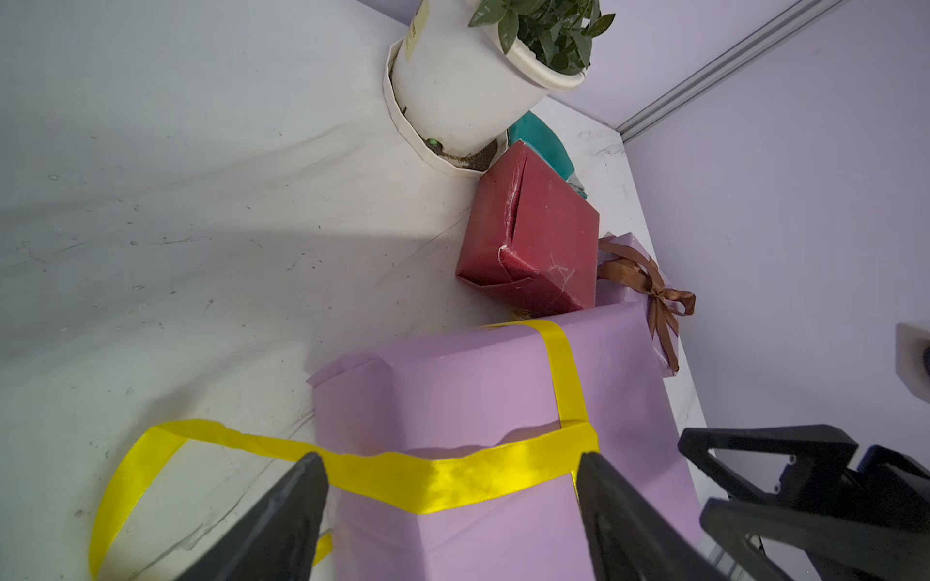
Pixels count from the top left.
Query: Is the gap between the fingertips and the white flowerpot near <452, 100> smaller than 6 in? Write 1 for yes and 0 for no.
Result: 0
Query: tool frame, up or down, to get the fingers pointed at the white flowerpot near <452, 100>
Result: The gripper should go up.
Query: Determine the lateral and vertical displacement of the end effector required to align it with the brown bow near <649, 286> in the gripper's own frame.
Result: The gripper should go 9.4 in to the right and 3.7 in down.
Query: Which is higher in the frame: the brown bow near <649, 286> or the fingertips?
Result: In the frame, the brown bow near <649, 286> appears higher than the fingertips.
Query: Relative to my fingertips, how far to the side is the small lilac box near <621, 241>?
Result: 8.4 in to the right, roughly.
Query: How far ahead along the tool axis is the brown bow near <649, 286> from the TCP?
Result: 11.7 in forward.
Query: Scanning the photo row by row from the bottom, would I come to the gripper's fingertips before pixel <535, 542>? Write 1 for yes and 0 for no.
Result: 0.
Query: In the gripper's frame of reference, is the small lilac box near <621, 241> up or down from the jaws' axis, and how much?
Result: Move 2.2 in down.
